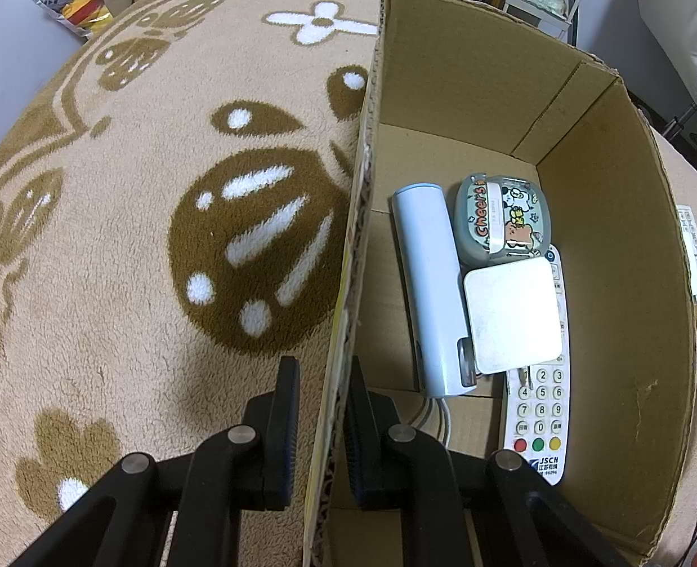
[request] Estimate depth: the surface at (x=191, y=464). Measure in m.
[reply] The depth is 0.065m.
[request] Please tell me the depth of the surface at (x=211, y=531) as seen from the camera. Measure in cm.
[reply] I'd estimate 4.7cm.
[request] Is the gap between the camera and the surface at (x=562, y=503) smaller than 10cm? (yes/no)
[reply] Yes
